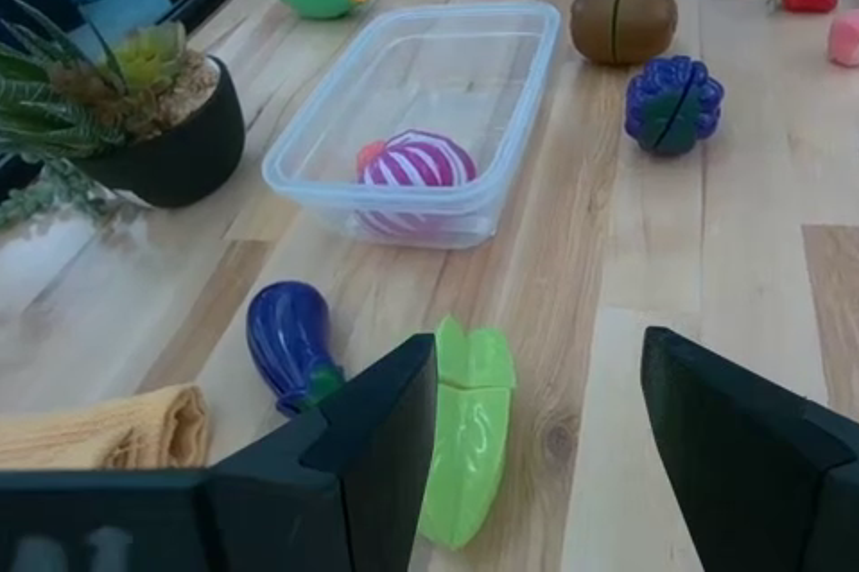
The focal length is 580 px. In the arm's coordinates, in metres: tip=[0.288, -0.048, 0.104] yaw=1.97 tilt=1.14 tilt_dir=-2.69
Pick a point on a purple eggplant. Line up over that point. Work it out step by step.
Purple eggplant: at (287, 314)
Spot straight below the gripper: (555, 563)
Error right in the picture ≈ -0.104 m
Error up in the picture ≈ 0.091 m
Picture right, in the arm's axes = (cos(yaw), sin(yaw)) = (cos(1.97), sin(1.97)) = (-0.389, 0.921)
Picture up, in the arm's axes = (-sin(yaw), cos(yaw)) = (-0.921, -0.389)
Move = error right × picture right + error up × picture up = -0.104 × (-0.389, 0.921) + 0.091 × (-0.921, -0.389) = (-0.043, -0.131) m
Goal = tip + move = (0.288, -0.048) + (-0.043, -0.131) = (0.245, -0.179) m
Distance to move = √((-0.043)² + (-0.131)²) = 0.138 m
Lined up to begin with (within 0.02 m)? 0.138 ≥ 0.02, so no
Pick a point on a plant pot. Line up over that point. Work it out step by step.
Plant pot: at (173, 169)
Spot straight below the gripper: (555, 563)
Error right in the picture ≈ -0.197 m
Error up in the picture ≈ 0.201 m
Picture right, in the arm's axes = (cos(yaw), sin(yaw)) = (cos(1.97), sin(1.97)) = (-0.389, 0.921)
Picture up, in the arm's axes = (-sin(yaw), cos(yaw)) = (-0.921, -0.389)
Move = error right × picture right + error up × picture up = -0.197 × (-0.389, 0.921) + 0.201 × (-0.921, -0.389) = (-0.108, -0.260) m
Goal = tip + move = (0.288, -0.048) + (-0.108, -0.260) = (0.180, -0.308) m
Distance to move = √((-0.108)² + (-0.260)²) = 0.282 m
Lined up to begin with (within 0.02 m)? 0.282 ≥ 0.02, so no
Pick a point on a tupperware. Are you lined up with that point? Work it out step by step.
Tupperware: at (438, 72)
Spot straight below the gripper: (555, 563)
Error right in the picture ≈ -0.053 m
Error up in the picture ≈ 0.302 m
Picture right, in the arm's axes = (cos(yaw), sin(yaw)) = (cos(1.97), sin(1.97)) = (-0.389, 0.921)
Picture up, in the arm's axes = (-sin(yaw), cos(yaw)) = (-0.921, -0.389)
Move = error right × picture right + error up × picture up = -0.053 × (-0.389, 0.921) + 0.302 × (-0.921, -0.389) = (-0.258, -0.166) m
Goal = tip + move = (0.288, -0.048) + (-0.258, -0.166) = (0.030, -0.214) m
Distance to move = √((-0.258)² + (-0.166)²) = 0.307 m
Lined up (within 0.02 m)? 0.307 ≥ 0.02, so no
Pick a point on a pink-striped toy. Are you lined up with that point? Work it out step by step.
Pink-striped toy: at (418, 158)
Spot straight below the gripper: (555, 563)
Error right in the picture ≈ -0.050 m
Error up in the picture ≈ 0.167 m
Picture right, in the arm's axes = (cos(yaw), sin(yaw)) = (cos(1.97), sin(1.97)) = (-0.389, 0.921)
Picture up, in the arm's axes = (-sin(yaw), cos(yaw)) = (-0.921, -0.389)
Move = error right × picture right + error up × picture up = -0.050 × (-0.389, 0.921) + 0.167 × (-0.921, -0.389) = (-0.134, -0.111) m
Goal = tip + move = (0.288, -0.048) + (-0.134, -0.111) = (0.154, -0.159) m
Distance to move = √((-0.134)² + (-0.111)²) = 0.174 m
Lined up (within 0.02 m)? 0.174 ≥ 0.02, so no
